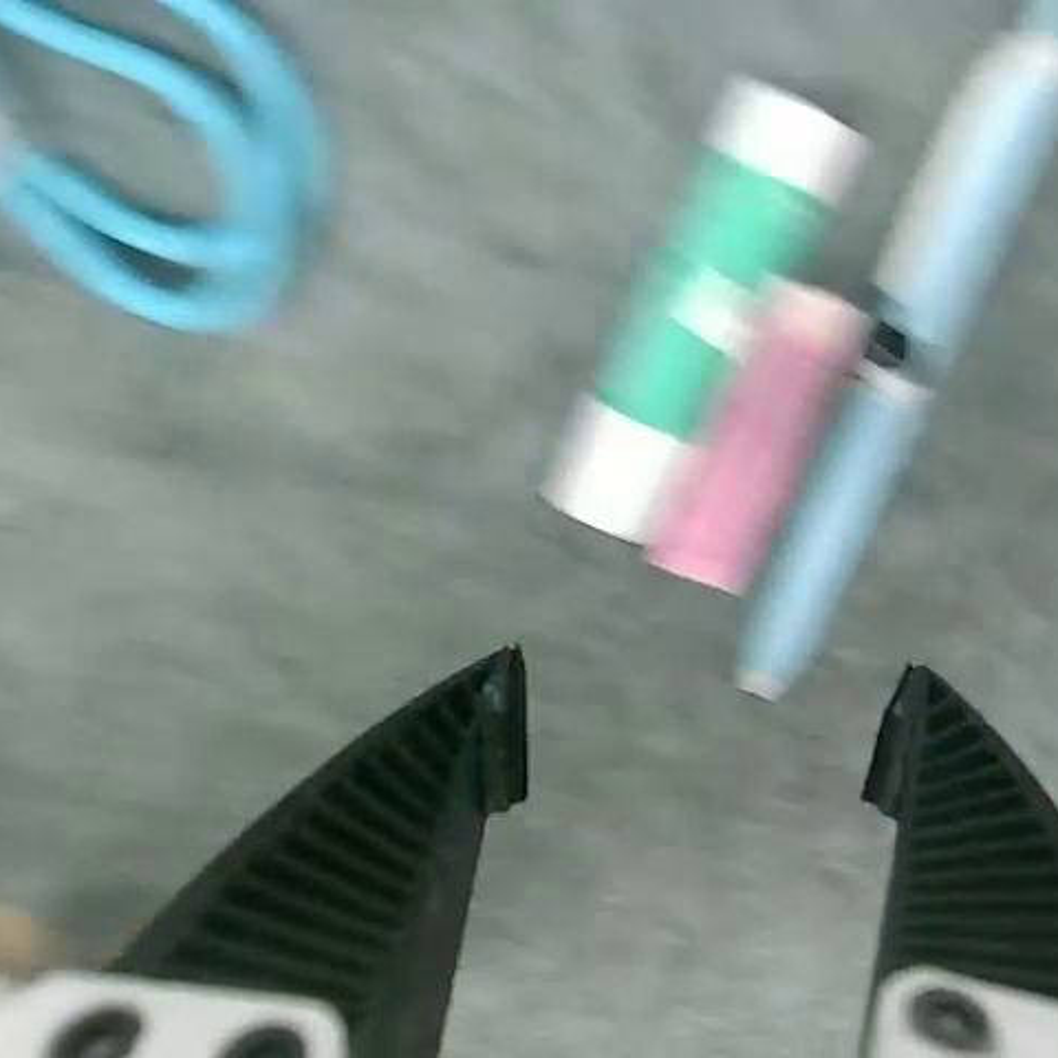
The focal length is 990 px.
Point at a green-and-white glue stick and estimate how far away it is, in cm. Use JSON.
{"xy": [783, 164], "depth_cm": 17.0}
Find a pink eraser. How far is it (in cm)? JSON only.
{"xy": [739, 479], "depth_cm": 18.8}
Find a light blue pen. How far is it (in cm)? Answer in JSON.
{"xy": [1008, 115], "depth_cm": 18.1}
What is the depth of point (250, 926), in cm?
8.3
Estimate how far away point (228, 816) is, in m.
0.220
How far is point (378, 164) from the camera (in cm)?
18.1
